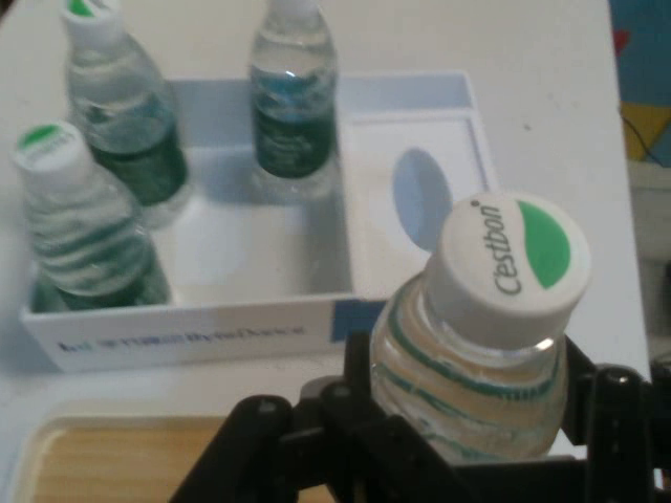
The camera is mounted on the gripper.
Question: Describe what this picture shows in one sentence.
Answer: A black gripper holds a Cestbon water bottle above a white table, where three similar bottles stand in and around a white box next to a tray with a wood-look surface.

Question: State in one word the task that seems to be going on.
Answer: Packing

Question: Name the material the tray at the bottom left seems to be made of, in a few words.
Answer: Light-colored wood, or wood-look material

Question: Does the spot at (632, 133) fall at a range of less than 70 cm from the camera?
Answer: No.

Question: Order the cap seen at (510, 256) and the spot at (289, 175) by distance to the camera: which is closest? Tell me briefly.
Answer: It's the cap seen at (510, 256).

